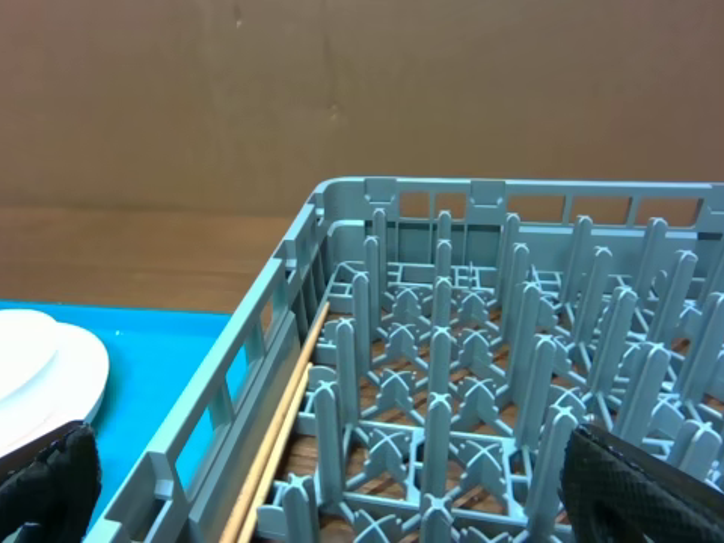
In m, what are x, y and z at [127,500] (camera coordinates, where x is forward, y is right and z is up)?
(0.171, -0.085, -0.083)

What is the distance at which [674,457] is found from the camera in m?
0.22

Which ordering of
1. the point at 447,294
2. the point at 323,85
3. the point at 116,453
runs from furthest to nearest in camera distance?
the point at 323,85 > the point at 447,294 > the point at 116,453

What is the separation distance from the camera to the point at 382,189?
45.3cm

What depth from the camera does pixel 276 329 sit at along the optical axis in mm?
318

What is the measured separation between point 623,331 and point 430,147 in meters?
0.33

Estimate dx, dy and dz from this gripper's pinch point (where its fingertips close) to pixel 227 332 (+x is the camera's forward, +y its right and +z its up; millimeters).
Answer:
(155, -64, 3)

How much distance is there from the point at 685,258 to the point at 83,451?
1.223 ft

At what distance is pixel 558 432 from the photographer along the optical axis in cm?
21.1

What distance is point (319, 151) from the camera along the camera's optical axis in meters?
0.60

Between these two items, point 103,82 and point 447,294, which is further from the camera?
point 103,82

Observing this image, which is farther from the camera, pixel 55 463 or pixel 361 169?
pixel 361 169

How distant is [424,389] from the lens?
1.133 feet

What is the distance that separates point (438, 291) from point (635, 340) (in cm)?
15.1

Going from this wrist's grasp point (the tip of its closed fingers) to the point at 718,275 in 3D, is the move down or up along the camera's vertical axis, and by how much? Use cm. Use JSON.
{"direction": "up", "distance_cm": 3.2}

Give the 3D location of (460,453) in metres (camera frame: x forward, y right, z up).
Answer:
(0.288, 0.057, -0.105)

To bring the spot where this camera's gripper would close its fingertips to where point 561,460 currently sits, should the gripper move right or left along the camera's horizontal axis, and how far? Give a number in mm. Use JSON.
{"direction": "right", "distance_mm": 94}

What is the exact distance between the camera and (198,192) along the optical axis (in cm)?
65.1

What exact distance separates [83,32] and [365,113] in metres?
0.36

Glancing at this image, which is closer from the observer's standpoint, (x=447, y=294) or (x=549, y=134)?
(x=447, y=294)

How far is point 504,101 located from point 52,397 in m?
0.50

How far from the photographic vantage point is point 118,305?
46.4 cm

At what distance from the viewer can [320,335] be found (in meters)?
0.39

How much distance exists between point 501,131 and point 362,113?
157 millimetres

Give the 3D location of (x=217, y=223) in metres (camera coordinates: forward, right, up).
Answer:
(0.628, -0.189, 0.062)

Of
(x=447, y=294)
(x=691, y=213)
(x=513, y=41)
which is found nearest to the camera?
(x=447, y=294)

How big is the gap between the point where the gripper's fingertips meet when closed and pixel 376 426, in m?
0.22
